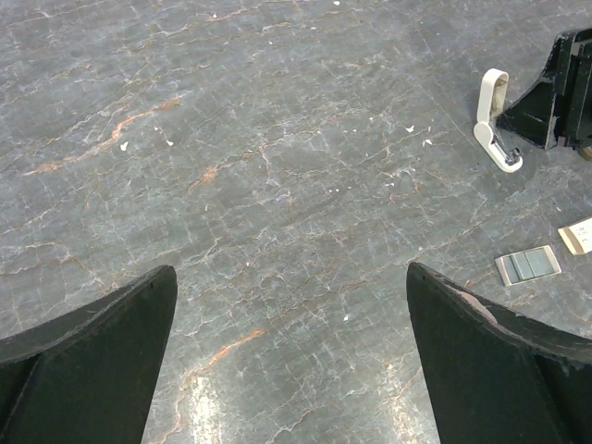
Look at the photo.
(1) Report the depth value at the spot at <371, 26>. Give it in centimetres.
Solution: Around 50.6 centimetres.
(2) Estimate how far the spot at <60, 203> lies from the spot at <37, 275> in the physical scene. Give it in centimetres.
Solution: Around 7.3 centimetres.
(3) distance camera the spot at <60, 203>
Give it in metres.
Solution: Around 0.393 metres.
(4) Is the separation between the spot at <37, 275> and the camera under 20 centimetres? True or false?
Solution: False.
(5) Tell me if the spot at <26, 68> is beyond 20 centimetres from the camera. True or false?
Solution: True.
